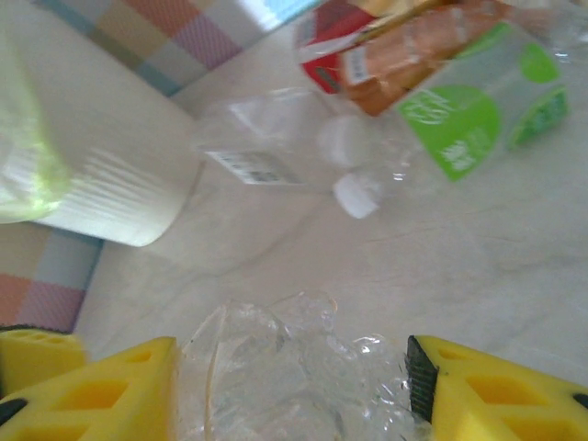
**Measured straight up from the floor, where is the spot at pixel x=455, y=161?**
0.036 meters

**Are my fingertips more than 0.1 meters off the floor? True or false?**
True

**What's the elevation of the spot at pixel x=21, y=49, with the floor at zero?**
0.227 meters

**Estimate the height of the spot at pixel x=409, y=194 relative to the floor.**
0.000 meters

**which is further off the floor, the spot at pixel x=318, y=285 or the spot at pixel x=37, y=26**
The spot at pixel x=37, y=26

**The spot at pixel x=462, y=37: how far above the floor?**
0.046 meters

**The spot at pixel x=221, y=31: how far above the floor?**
0.040 meters

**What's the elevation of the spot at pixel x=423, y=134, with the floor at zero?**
0.057 meters

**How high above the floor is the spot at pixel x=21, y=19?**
0.237 meters

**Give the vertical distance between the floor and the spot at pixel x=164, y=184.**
0.042 meters

